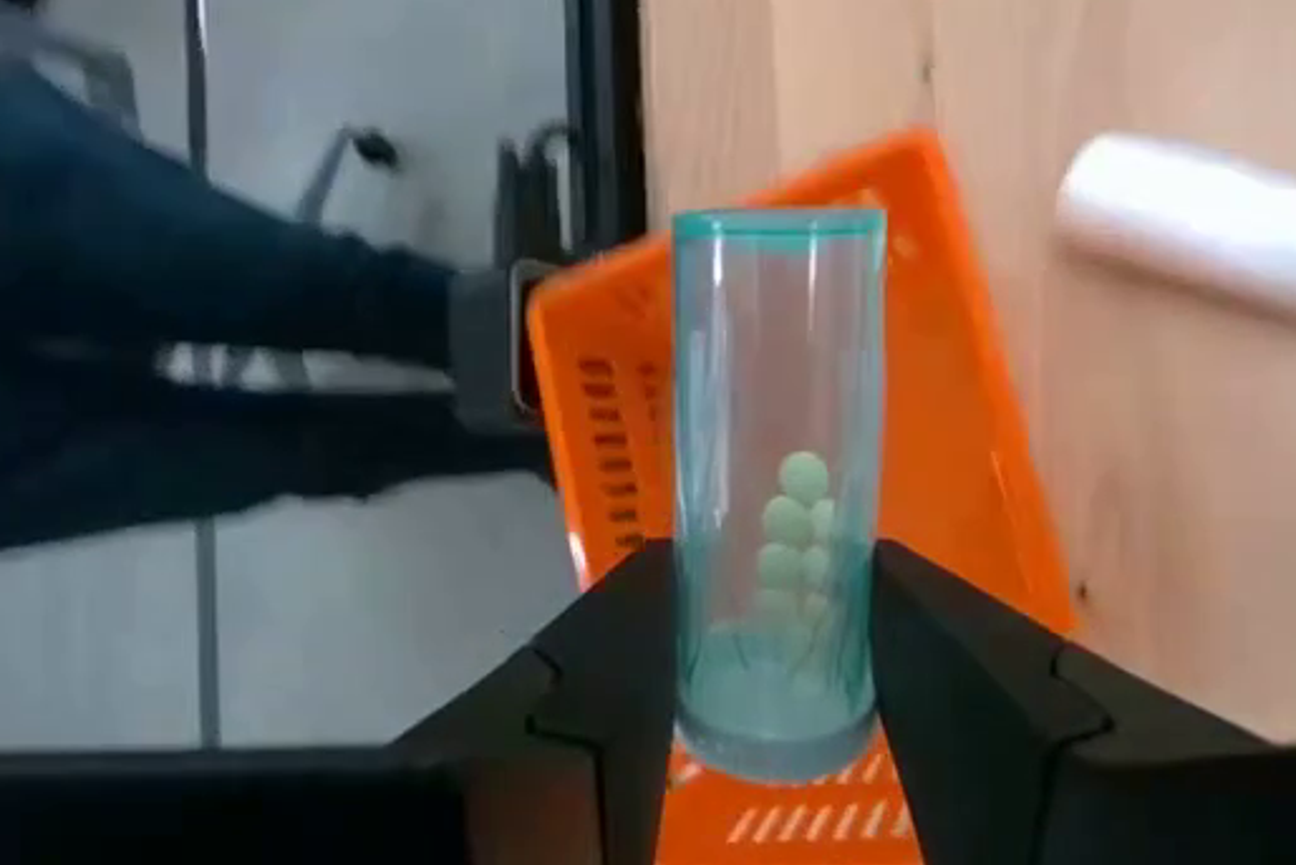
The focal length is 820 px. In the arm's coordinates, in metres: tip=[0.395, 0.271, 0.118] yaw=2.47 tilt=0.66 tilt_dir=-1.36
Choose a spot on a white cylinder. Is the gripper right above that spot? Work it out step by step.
White cylinder: pixel (1277, 233)
Where the gripper would land: (783, 581)
Error right in the picture ≈ 0.064 m
Error up in the picture ≈ 0.064 m
Picture right, in the arm's axes = (cos(yaw), sin(yaw)) = (cos(2.47), sin(2.47)) = (-0.783, 0.622)
Picture up, in the arm's axes = (-sin(yaw), cos(yaw)) = (-0.622, -0.783)
Move = error right · picture right + error up · picture up = 0.064 · (-0.783, 0.622) + 0.064 · (-0.622, -0.783) = (-0.090, -0.010) m
Goal = tip + move = (0.395, 0.271) + (-0.090, -0.010) = (0.305, 0.261) m
Length of the move = √((-0.090)² + (-0.010)²) = 0.091 m
Lined up (within 0.02 m)? 0.091 ≥ 0.02, so no
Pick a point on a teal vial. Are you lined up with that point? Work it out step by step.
Teal vial: pixel (777, 467)
Where the gripper would land: (783, 581)
Error right in the picture ≈ 0.007 m
Error up in the picture ≈ 0.015 m
Picture right, in the arm's axes = (cos(yaw), sin(yaw)) = (cos(2.47), sin(2.47)) = (-0.783, 0.622)
Picture up, in the arm's axes = (-sin(yaw), cos(yaw)) = (-0.622, -0.783)
Move = error right · picture right + error up · picture up = 0.007 · (-0.783, 0.622) + 0.015 · (-0.622, -0.783) = (-0.015, -0.007) m
Goal = tip + move = (0.395, 0.271) + (-0.015, -0.007) = (0.380, 0.264) m
Length of the move = √((-0.015)² + (-0.007)²) = 0.017 m
Lined up (within 0.02 m)? 0.017 < 0.02, so yes
